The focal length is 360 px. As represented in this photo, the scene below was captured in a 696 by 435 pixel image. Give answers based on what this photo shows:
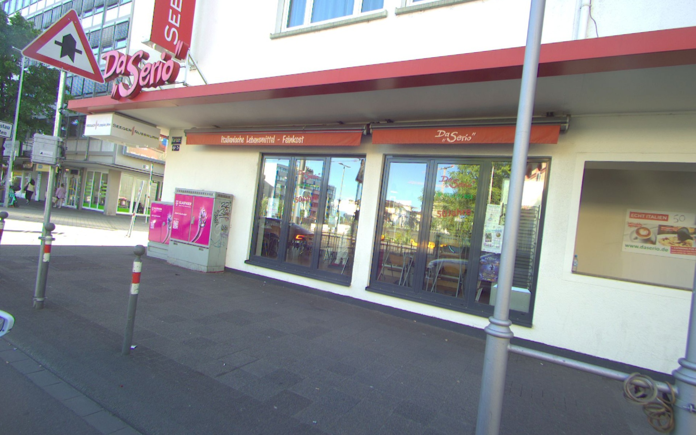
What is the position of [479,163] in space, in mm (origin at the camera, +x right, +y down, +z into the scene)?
(2053, -973, 5642)

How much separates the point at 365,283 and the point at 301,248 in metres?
5.52

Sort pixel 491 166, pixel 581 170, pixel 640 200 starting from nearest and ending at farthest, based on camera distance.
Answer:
pixel 581 170
pixel 491 166
pixel 640 200

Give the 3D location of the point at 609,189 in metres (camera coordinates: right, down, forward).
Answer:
(4.69, -0.66, 6.45)

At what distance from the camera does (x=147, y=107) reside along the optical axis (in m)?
7.64

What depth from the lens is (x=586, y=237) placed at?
6567mm

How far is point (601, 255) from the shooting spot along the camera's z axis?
6.46 metres

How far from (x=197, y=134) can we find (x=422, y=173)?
844 centimetres

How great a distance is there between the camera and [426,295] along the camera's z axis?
234 inches

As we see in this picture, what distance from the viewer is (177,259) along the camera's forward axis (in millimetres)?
8280

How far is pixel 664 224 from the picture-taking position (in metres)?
6.05

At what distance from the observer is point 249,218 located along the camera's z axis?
793 cm

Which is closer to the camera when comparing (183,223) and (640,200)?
(640,200)

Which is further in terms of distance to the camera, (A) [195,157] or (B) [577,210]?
(A) [195,157]

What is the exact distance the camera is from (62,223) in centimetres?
1620

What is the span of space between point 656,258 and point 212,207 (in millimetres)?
8414

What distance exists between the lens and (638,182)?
6270 mm

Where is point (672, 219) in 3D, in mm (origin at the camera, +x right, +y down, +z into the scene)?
(5434, -125, 6009)

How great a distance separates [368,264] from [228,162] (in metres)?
4.25

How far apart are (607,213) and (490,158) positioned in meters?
2.69

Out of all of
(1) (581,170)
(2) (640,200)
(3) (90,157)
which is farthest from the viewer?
(3) (90,157)

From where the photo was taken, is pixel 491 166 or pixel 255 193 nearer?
pixel 491 166

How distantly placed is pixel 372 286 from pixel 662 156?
446cm
